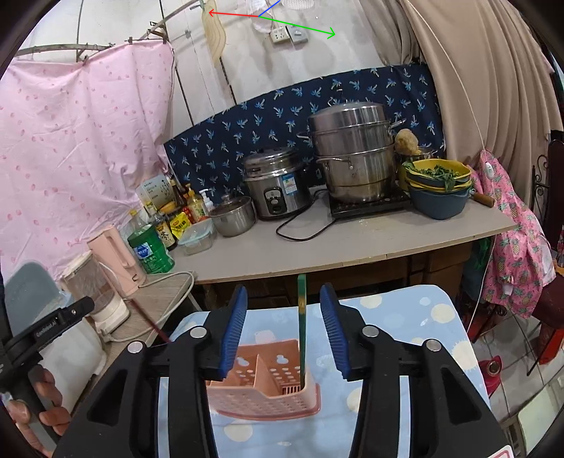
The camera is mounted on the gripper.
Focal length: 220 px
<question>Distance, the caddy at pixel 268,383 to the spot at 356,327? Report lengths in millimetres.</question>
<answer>255 millimeters</answer>
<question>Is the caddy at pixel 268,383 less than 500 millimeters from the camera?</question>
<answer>yep</answer>
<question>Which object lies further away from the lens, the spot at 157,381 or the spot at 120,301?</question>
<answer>the spot at 120,301</answer>
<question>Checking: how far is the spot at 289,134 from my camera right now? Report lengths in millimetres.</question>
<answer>935 millimeters</answer>
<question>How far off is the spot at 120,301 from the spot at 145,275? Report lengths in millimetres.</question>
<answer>173 millimeters</answer>
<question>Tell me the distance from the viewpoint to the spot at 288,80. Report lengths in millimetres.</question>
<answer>889 millimeters</answer>
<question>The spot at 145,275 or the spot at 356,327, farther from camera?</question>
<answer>the spot at 145,275</answer>
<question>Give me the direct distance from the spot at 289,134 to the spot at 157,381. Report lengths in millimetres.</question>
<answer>1027 millimeters</answer>
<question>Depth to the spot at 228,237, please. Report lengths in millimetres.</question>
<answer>866 millimeters</answer>
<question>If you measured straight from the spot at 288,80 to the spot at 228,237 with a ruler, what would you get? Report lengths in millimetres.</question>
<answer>825 millimeters</answer>
